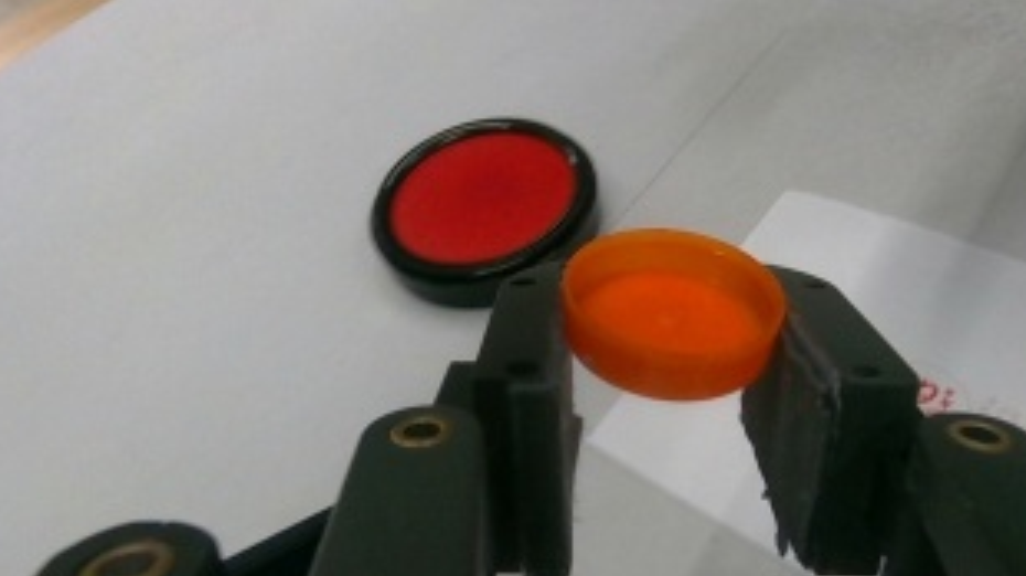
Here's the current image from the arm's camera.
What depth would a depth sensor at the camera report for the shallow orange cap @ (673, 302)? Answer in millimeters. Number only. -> 83
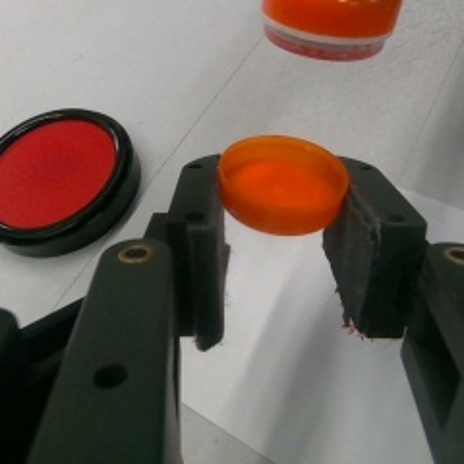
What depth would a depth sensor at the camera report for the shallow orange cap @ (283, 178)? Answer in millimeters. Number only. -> 84
